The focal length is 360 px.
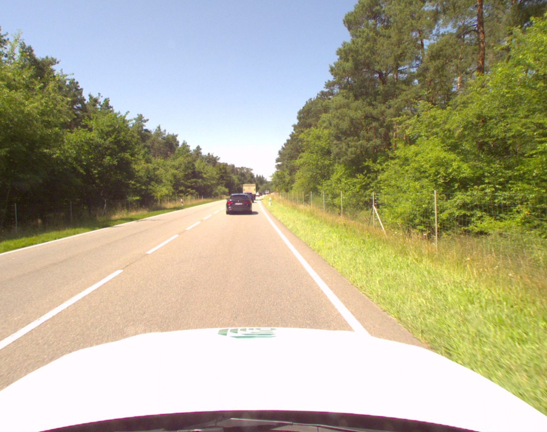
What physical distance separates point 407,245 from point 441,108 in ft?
47.1

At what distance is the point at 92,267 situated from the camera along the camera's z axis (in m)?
7.32

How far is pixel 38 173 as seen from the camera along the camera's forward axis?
1903 centimetres

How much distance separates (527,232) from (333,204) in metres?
20.7

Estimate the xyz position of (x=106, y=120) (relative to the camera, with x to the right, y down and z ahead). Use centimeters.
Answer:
(-1481, -833, 3007)

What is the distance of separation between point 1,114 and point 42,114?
4743 millimetres

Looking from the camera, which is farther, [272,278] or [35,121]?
[35,121]

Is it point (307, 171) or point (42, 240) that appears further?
point (307, 171)

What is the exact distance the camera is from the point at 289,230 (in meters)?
14.4

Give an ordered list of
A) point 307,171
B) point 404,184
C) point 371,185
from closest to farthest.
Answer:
point 404,184
point 371,185
point 307,171

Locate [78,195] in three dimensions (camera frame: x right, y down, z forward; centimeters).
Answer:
(-1582, -164, 2786)

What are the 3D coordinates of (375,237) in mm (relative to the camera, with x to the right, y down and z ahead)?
(2906, 586, 10762)

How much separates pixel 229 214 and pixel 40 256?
16.7m

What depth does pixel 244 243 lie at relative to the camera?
35.9 feet

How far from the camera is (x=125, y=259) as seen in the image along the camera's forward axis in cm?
821

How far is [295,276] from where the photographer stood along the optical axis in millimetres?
6556

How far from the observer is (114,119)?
31.9m

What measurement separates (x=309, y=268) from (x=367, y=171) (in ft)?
90.5

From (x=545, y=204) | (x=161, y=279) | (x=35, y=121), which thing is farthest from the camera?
(x=35, y=121)

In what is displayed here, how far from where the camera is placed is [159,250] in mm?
9545

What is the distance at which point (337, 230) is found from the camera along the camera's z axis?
13.9 m

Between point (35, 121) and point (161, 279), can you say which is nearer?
point (161, 279)

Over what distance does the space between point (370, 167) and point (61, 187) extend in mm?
23986
